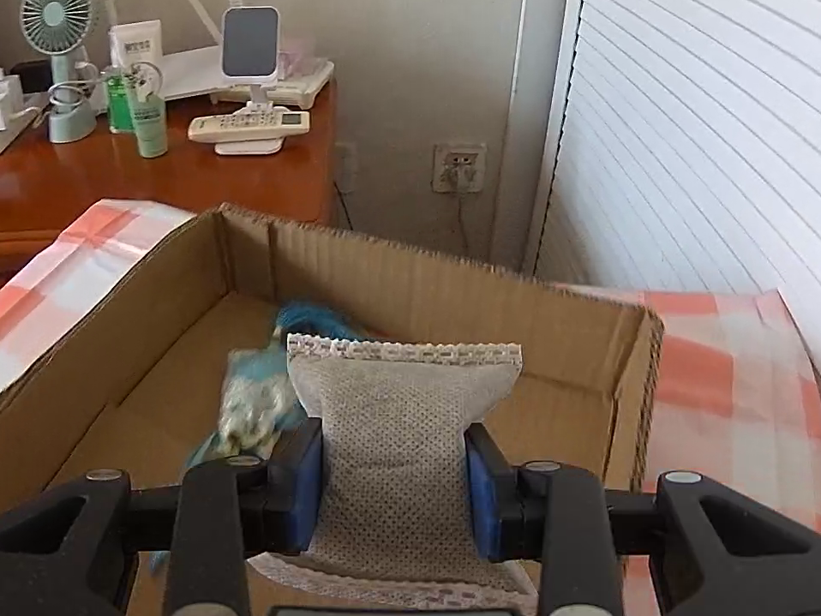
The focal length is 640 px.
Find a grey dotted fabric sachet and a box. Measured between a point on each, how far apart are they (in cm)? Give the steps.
Grey dotted fabric sachet: at (395, 409), depth ≈ 13.4 cm
Box: at (128, 390), depth ≈ 31.8 cm
Offset in the image plane ≈ 14.5 cm
Depth offset = 31.8 - 13.4 = 18.4 cm
Total distance = √(offset in the image plane² + depth offset²) = √(14.5² + 18.4²) = 23.4 cm
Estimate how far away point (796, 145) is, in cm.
38.8
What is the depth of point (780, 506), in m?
0.28
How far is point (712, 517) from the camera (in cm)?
8.0
